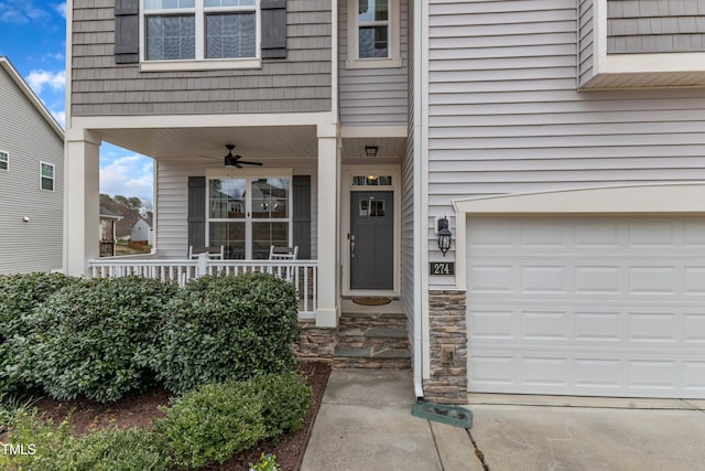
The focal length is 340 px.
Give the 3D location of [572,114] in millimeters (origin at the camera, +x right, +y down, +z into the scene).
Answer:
(2251, -1241, 3516)

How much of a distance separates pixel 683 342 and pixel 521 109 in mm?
2926

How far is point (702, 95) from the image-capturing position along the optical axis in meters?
3.37

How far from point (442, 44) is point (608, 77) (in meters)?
1.61

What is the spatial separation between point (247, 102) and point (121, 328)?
2.98 m

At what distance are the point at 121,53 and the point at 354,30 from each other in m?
3.16

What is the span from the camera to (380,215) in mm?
6000

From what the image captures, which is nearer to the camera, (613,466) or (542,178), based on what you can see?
(613,466)

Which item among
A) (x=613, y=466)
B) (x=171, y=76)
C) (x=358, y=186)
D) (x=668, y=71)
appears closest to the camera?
(x=613, y=466)

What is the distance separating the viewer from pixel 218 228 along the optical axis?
648 cm

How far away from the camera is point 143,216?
34.5 meters

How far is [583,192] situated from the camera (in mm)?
3477

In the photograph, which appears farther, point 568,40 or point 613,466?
point 568,40

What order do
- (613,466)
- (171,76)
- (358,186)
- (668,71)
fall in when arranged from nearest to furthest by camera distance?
(613,466)
(668,71)
(171,76)
(358,186)

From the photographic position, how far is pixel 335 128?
435 centimetres

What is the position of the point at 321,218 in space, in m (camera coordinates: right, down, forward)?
(-0.40, -0.21, 4.42)

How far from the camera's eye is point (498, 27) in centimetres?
359

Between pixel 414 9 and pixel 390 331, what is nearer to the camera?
pixel 414 9

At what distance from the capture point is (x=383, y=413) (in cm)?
329

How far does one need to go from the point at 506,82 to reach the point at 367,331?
11.1 feet

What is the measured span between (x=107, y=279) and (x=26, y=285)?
3.14 feet

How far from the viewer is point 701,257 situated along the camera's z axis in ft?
11.5

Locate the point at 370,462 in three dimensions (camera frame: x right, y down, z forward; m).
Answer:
(0.14, 1.71, 2.59)
